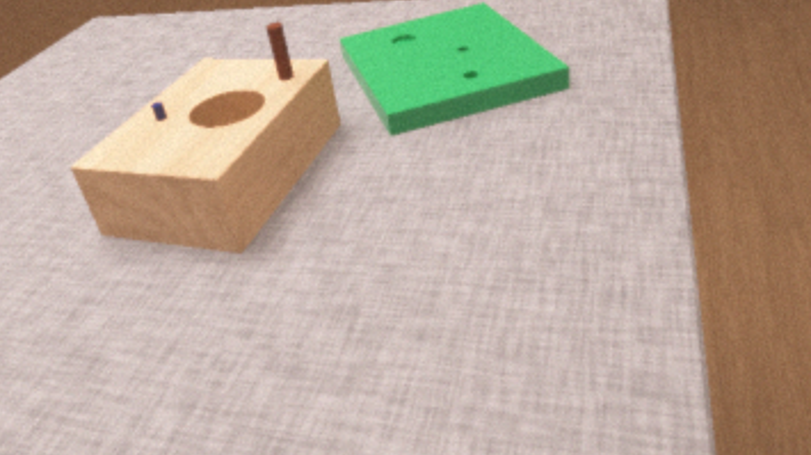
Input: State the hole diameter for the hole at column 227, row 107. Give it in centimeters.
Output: 4.1 cm
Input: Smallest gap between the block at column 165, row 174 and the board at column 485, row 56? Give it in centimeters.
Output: 2.3 cm
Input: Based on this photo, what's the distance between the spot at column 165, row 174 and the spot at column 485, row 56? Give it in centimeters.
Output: 21.6 cm
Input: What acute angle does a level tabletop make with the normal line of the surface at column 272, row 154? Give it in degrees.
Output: 0 degrees
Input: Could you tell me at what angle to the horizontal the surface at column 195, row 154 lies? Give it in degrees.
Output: 0 degrees
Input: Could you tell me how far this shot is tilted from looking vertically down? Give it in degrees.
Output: 53 degrees
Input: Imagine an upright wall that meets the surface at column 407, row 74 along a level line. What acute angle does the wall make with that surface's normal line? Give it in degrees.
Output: 0 degrees
